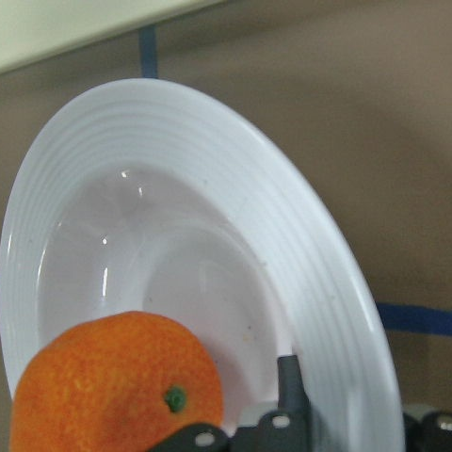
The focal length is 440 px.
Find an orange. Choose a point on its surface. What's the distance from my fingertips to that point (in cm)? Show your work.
Where the fingertips would meet: at (307, 383), depth ≈ 16.0 cm
Orange: at (125, 379), depth ≈ 14.3 cm
Forward = object depth − fingertip depth = 14.3 − 16.0 = -1.7 cm
Right of the fingertips ≈ -6.1 cm
Down from the fingertips ≈ -0.8 cm
Straight-line distance = √(forward² + right² + down²) = √((-1.7)² + (-6.1)² + (-0.8)²) = 6.4 cm
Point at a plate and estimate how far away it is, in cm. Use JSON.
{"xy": [153, 202], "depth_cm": 17.1}
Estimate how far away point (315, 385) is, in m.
0.12
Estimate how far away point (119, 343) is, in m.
0.15
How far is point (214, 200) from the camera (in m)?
0.14
